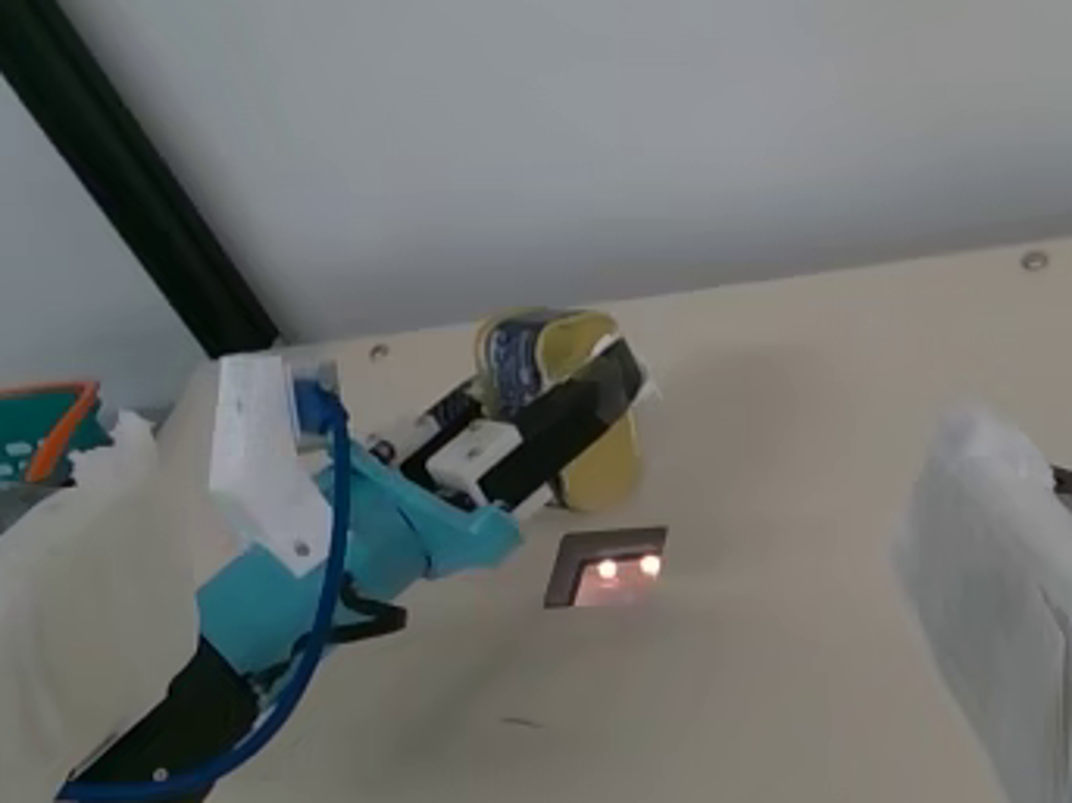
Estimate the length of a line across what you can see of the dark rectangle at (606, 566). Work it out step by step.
True size ≈ 5.8 cm
Opposite edges: (555, 571), (661, 562)
Size in the image = √((661 − 555)² + (571 − 562)²) = 106 px
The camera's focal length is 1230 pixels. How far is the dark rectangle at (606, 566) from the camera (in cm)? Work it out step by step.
Distance from the camera = focal length × true size ÷ size in the image = 1230 × 5.8 ÷ 106 = 67.3 cm
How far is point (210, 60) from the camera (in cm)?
78.5
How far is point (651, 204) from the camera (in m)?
0.797
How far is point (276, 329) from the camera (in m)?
0.940
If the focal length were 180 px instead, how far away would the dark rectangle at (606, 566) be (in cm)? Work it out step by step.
Distance from the camera = focal length × true size ÷ size in the image = 180 × 5.8 ÷ 106 = 9.8 cm
